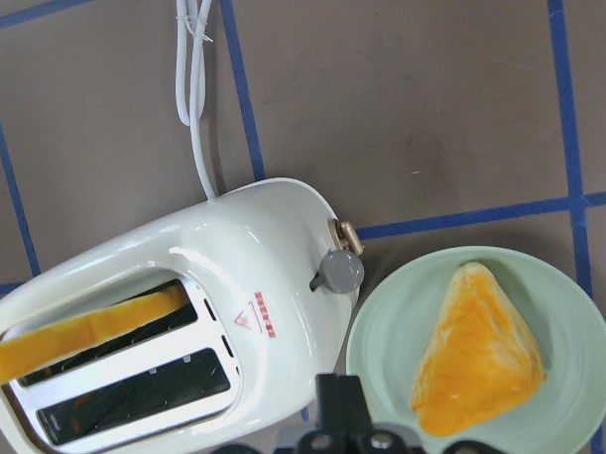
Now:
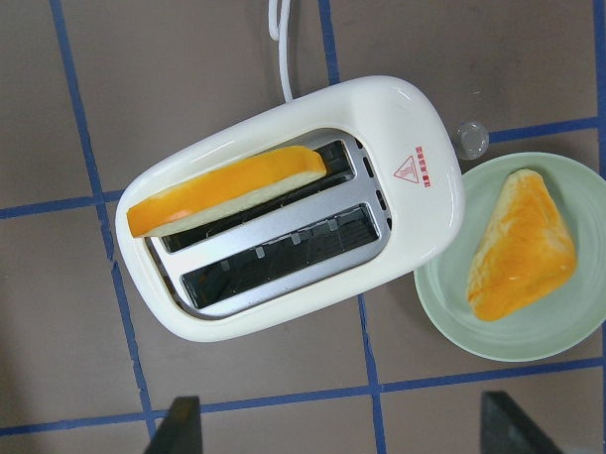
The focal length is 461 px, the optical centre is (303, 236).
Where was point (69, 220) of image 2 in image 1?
hidden
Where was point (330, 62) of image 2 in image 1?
[252, 144]
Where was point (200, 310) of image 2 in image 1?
[59, 447]
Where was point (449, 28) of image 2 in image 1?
[380, 101]
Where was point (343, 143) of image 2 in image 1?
[182, 282]
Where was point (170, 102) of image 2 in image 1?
[96, 189]
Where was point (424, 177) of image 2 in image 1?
[268, 327]
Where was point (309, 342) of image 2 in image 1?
[250, 437]
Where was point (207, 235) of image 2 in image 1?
[63, 368]
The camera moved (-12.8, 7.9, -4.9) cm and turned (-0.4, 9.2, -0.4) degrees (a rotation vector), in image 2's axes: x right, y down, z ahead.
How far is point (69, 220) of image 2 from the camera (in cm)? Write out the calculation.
In image 1: hidden, so can't triangulate
Depth ≈ 46.3 cm
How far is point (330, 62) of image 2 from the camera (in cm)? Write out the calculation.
In image 1: (252, 144)
Lens distortion: small
Corrected for the turn = (252, 144) rotated by (0.4, -9.2, 0.4) degrees = (176, 137)
Disparity in x = 176 - 330 = -154 px
Pixels from centre = 176 - 303 = -127 px
Depth = (focal length × move right - pixels from centre × move ahead) / disparity = (461 × (-12.8) - (-127) × (-4.9)) / (-154) = (-5900.8 - 622.3) / (-154) = -6523.1 / (-154) = 42.4 cm
